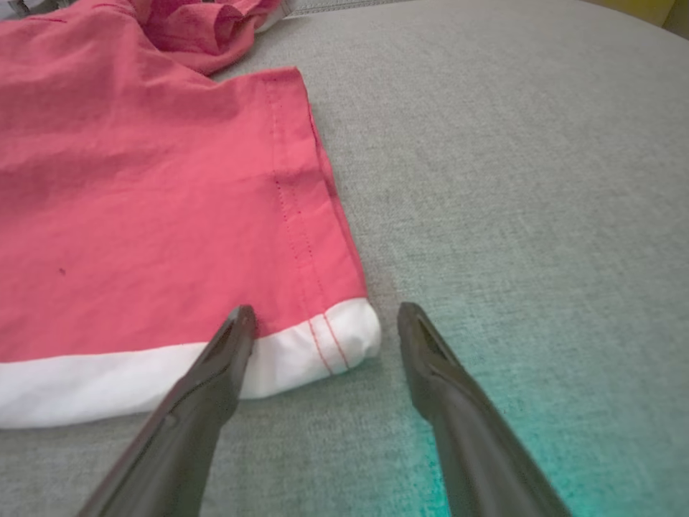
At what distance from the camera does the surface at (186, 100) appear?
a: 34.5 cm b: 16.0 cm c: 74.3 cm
b
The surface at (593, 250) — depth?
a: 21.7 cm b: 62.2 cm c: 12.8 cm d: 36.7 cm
c
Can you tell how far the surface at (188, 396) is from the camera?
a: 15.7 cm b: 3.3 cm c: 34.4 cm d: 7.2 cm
d
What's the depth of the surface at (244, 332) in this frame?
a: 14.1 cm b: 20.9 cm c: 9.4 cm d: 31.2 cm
c
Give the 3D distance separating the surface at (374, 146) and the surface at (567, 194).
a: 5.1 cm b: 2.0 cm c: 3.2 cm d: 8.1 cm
d
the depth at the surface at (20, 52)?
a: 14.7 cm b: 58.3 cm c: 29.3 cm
a
